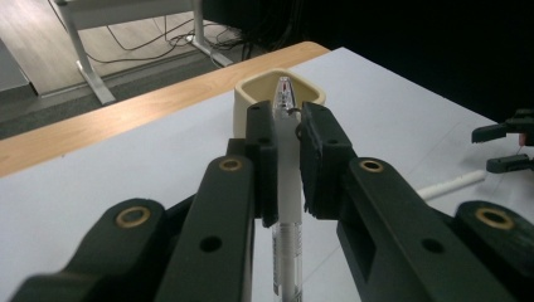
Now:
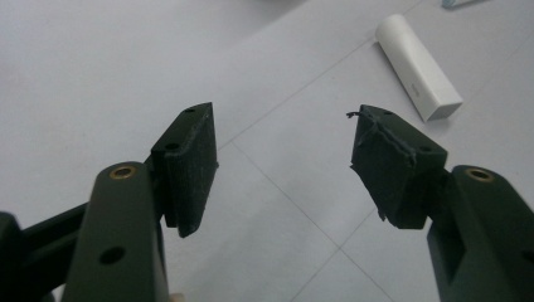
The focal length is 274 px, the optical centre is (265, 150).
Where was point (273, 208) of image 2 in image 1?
out of view
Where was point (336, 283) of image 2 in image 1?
out of view
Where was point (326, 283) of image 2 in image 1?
out of view
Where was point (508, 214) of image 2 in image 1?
on the gripper
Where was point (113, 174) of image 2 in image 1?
on the gripper
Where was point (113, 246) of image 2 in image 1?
on the gripper
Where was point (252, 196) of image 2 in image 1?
out of view
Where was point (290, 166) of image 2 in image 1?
out of view
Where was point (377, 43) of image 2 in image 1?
hidden
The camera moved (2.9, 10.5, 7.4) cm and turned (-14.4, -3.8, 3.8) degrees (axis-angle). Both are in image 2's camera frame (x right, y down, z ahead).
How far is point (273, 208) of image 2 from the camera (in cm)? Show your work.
In image 1: out of view, so can't triangulate
Estimated depth ≈ 15.6 cm
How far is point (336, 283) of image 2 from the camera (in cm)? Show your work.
In image 1: out of view, so can't triangulate
Estimated depth ≈ 13.6 cm
